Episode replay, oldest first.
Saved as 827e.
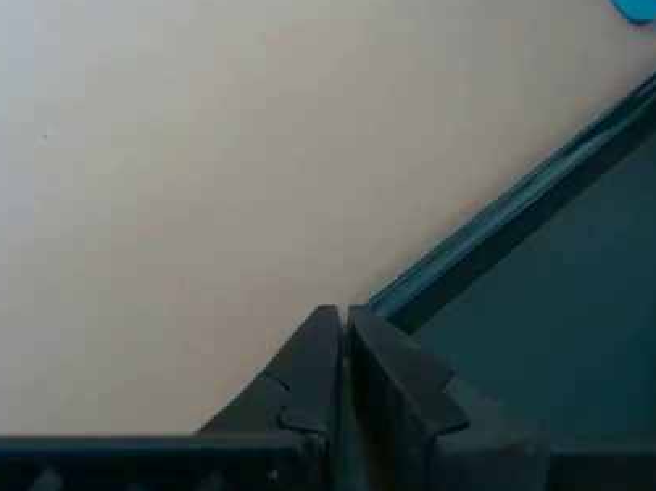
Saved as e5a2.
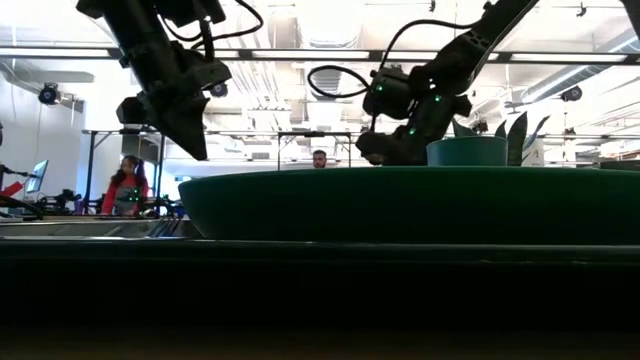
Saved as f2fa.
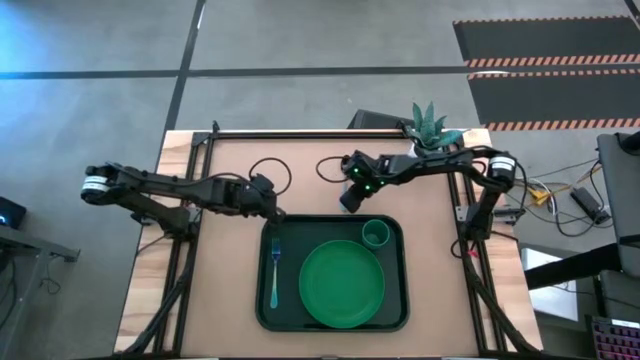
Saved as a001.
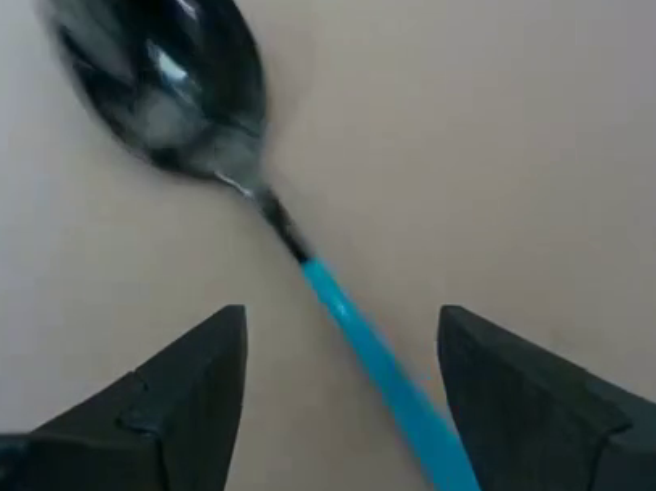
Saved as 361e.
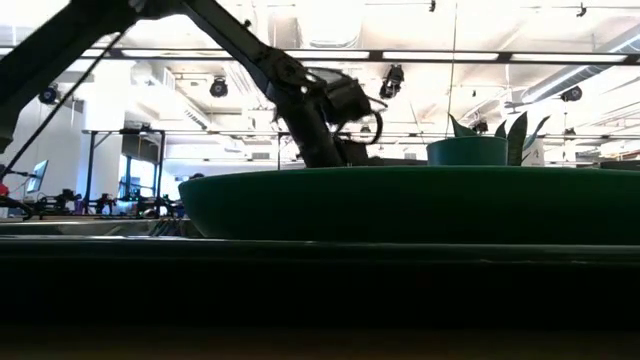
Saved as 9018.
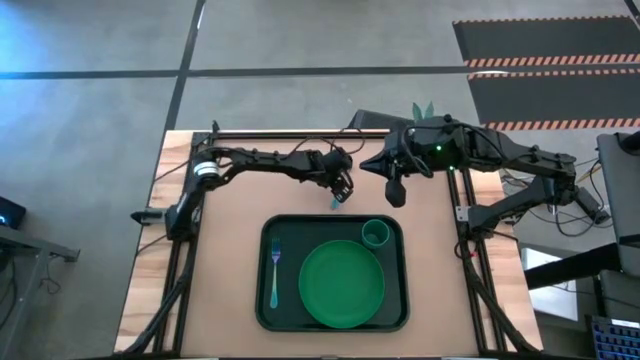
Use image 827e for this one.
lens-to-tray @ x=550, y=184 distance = 23.4 centimetres
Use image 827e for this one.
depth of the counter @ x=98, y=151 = 21.5 centimetres
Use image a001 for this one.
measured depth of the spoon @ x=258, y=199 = 13.1 centimetres
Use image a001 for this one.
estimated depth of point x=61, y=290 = 12.4 centimetres
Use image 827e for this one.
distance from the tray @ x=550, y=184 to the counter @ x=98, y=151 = 19.5 centimetres
